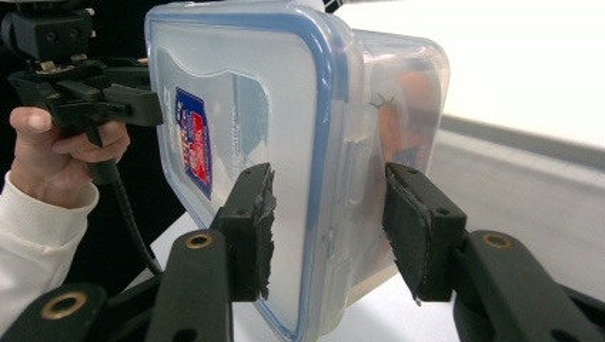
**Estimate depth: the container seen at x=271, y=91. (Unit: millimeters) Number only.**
101

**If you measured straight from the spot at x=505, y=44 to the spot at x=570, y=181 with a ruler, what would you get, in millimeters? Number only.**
260

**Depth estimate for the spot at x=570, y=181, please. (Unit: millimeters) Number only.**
316

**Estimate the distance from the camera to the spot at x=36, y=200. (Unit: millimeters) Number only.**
300

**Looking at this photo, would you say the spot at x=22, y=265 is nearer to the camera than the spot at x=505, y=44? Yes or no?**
Yes.

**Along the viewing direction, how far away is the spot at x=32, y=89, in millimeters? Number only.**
217

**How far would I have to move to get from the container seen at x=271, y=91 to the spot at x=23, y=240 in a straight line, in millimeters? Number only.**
351

